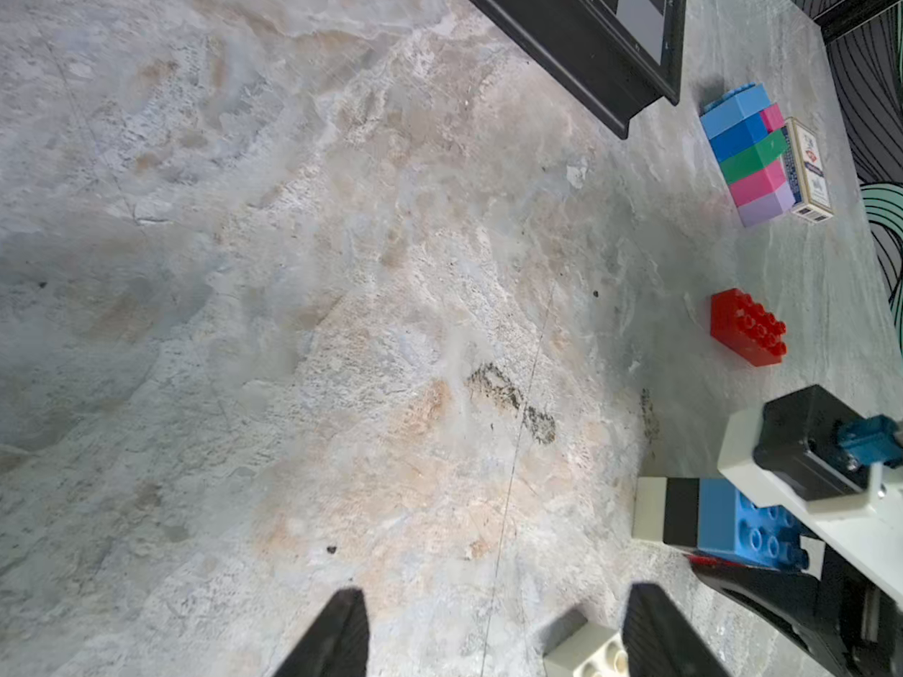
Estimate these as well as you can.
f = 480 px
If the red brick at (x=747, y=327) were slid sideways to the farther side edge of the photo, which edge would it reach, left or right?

left

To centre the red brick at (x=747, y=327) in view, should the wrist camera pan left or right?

right

